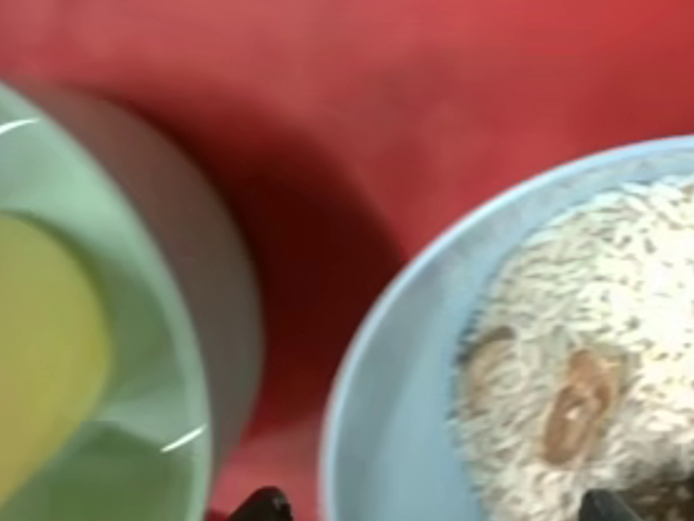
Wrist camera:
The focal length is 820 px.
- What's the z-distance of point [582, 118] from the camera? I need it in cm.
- Around 14.5 cm
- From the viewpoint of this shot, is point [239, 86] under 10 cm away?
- No
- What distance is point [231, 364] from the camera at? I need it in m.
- Around 0.154 m
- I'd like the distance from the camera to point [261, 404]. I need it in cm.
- Around 18.9 cm
